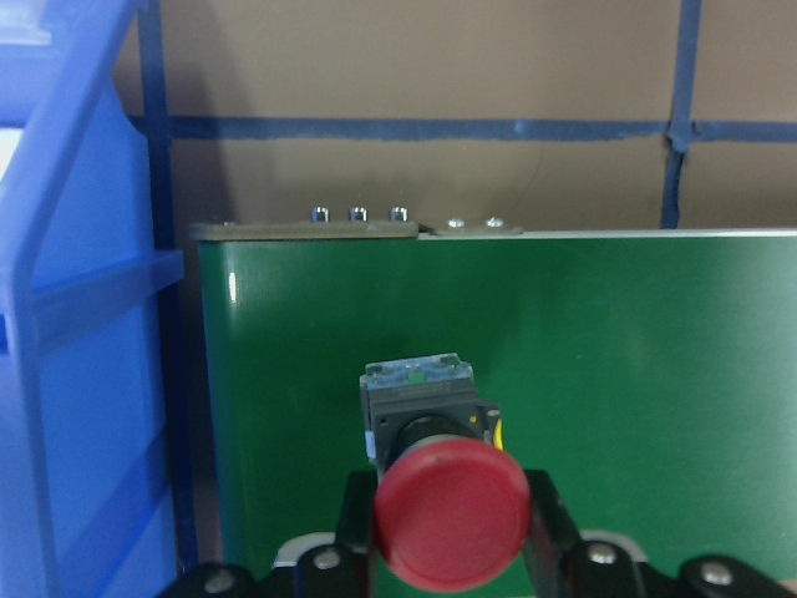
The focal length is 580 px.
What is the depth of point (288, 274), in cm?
20.4
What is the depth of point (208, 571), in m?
0.106
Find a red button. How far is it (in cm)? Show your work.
Pixel: (452, 505)
Edges: (375, 515), (528, 515)
Size in the image = 528 − 375 = 153 px
Physical size ≈ 3.6 cm
Distance = focal length × physical size ÷ size in the image = 580 × 3.6 ÷ 153 = 13.6 cm
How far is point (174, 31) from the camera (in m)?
0.252
